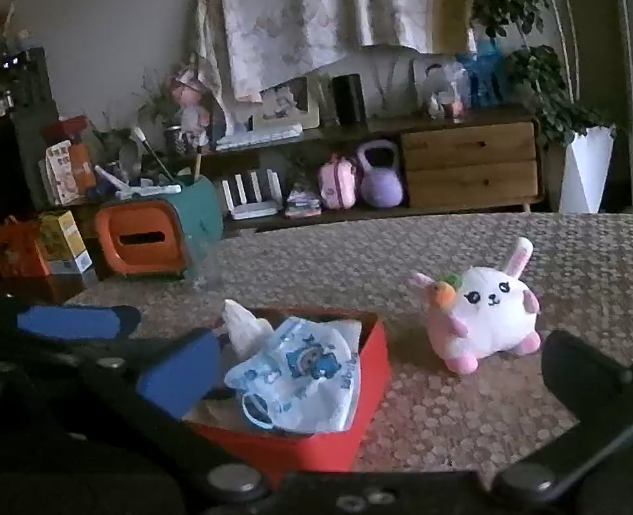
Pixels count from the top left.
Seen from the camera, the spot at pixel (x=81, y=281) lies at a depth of 236 cm.
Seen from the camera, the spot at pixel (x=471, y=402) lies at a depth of 41 cm.
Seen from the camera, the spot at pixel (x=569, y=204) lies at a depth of 173 cm.
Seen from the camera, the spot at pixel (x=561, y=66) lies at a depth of 163 cm.
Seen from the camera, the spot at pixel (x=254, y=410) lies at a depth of 34 cm.
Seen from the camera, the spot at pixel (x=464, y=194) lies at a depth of 179 cm.
